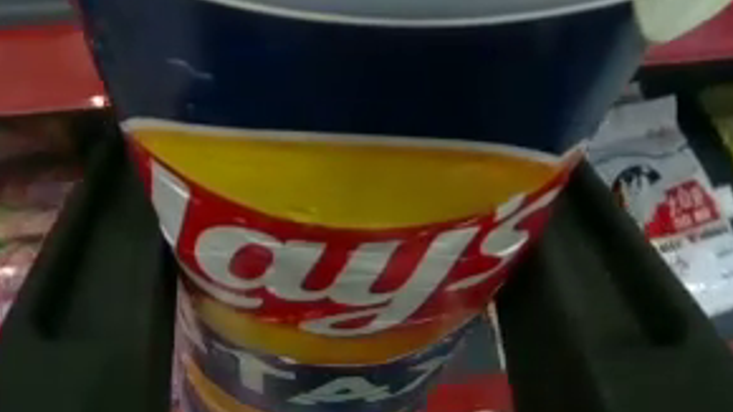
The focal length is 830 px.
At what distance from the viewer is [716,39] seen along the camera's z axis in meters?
0.408

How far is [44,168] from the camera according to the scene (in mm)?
791

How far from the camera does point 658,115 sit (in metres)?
0.858

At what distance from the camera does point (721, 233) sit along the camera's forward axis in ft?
2.647

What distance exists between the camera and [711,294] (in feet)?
2.570

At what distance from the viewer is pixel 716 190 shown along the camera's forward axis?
837mm

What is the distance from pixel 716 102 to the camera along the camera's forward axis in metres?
0.933

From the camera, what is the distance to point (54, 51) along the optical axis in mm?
348
